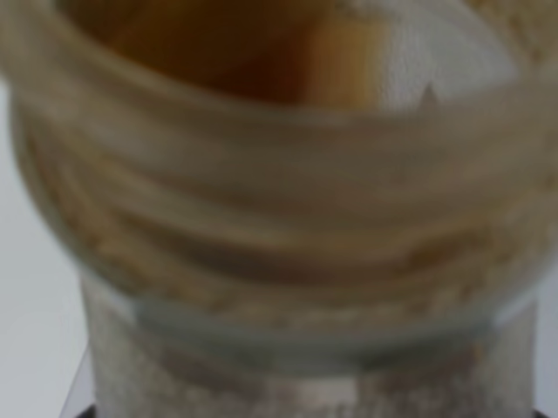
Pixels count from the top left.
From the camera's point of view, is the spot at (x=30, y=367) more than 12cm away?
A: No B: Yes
B: Yes
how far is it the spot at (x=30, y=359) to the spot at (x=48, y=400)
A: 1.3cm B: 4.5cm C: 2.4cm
B: 4.5cm
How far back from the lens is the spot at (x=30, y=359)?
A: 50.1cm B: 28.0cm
B: 28.0cm
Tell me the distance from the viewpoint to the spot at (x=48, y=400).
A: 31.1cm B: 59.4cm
A: 31.1cm
